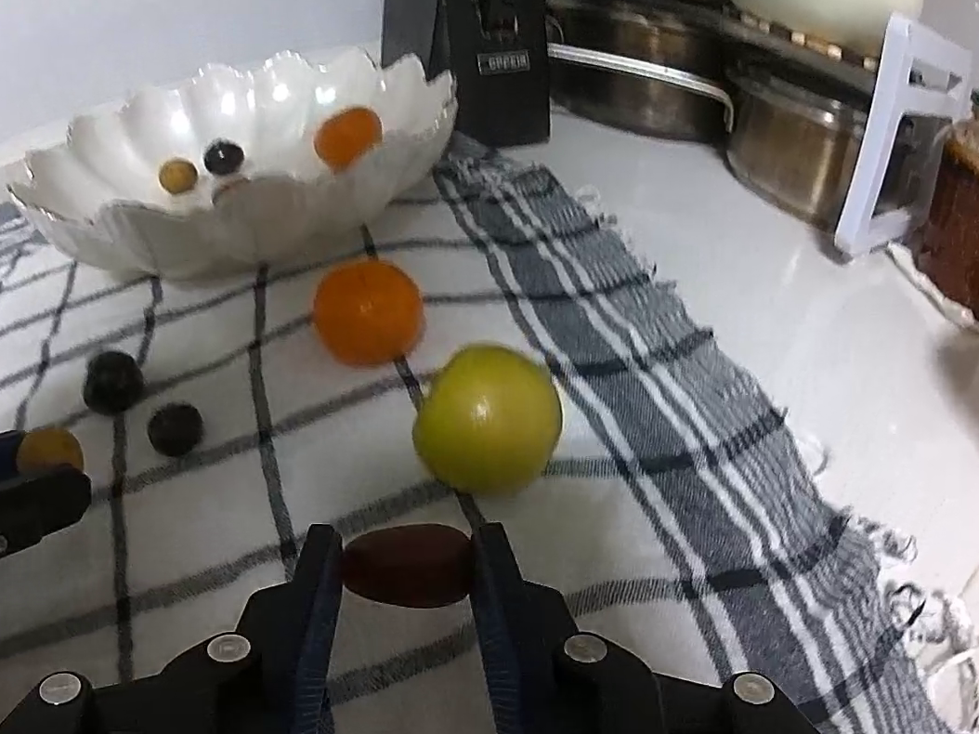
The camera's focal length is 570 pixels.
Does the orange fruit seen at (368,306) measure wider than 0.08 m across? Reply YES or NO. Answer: NO
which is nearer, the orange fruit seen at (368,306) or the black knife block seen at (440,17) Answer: The orange fruit.
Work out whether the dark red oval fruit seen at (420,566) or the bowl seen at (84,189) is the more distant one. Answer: the bowl
